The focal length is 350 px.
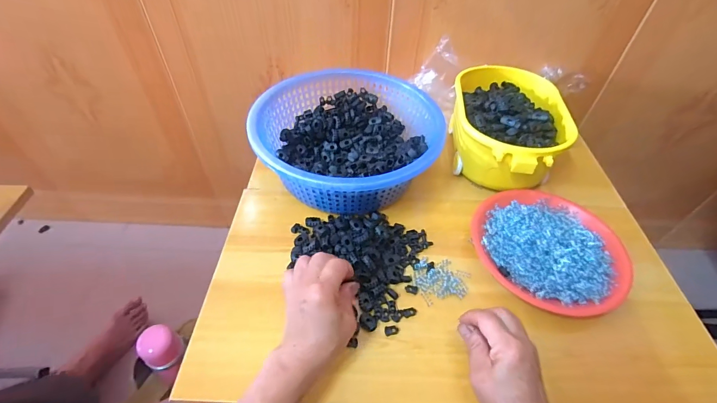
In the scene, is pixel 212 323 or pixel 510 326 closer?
pixel 510 326

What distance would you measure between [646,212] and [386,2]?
1.189 metres

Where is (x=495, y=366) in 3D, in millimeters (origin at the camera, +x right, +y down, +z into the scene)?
(126, 153, 324)

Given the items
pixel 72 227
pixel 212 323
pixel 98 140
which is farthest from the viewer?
pixel 72 227

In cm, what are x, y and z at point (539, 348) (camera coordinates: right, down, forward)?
(20.8, 16.8, 40.2)

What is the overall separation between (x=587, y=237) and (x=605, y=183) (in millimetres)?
183

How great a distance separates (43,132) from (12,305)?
502mm

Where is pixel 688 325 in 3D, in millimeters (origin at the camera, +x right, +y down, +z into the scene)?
(397, 149, 423)

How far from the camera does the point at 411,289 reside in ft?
1.436

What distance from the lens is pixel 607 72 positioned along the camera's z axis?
27.60 inches

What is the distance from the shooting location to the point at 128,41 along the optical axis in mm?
685

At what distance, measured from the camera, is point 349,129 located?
1.966 feet

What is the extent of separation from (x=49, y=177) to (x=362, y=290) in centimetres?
105.3

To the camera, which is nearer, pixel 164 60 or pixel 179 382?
pixel 179 382

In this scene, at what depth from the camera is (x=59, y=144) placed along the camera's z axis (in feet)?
2.965

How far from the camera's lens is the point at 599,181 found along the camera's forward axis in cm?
58.7

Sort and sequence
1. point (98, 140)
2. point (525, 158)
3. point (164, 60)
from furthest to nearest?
point (98, 140)
point (164, 60)
point (525, 158)

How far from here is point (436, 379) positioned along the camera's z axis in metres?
0.372

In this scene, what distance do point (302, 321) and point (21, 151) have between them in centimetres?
103.7

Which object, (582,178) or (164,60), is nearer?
(582,178)

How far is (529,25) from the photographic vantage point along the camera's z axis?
65.8 centimetres

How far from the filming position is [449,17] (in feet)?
2.100

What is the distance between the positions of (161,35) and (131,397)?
76.6 cm
